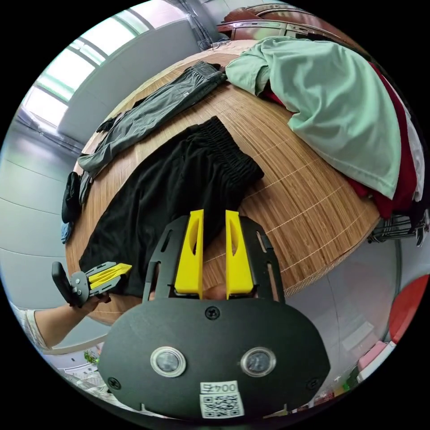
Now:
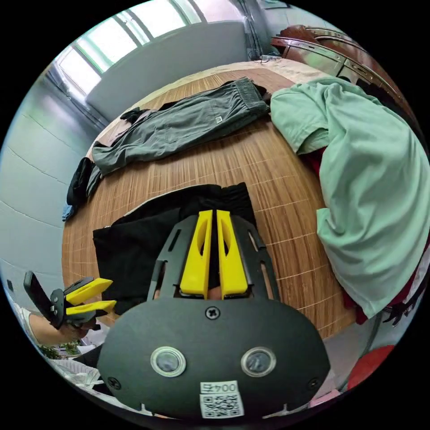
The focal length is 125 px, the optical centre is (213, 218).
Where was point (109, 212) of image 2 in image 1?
[105, 204]
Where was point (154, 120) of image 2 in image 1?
[130, 115]
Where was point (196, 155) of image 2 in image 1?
[174, 123]
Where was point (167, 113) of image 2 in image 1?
[140, 107]
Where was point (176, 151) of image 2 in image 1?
[156, 126]
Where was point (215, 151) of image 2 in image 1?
[190, 115]
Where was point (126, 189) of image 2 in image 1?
[117, 176]
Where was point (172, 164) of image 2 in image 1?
[155, 137]
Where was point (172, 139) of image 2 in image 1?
[150, 120]
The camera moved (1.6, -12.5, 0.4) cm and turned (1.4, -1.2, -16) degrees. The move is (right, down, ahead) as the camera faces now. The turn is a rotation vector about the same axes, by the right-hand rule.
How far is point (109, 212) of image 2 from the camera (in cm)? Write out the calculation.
Same point in image 1: (105, 204)
Lens distortion: too large to triangulate
Depth by eye ≈ 34.3 cm
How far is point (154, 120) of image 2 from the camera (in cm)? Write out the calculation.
Same point in image 1: (130, 115)
Lens distortion: too large to triangulate
Depth by eye ≈ 35.9 cm
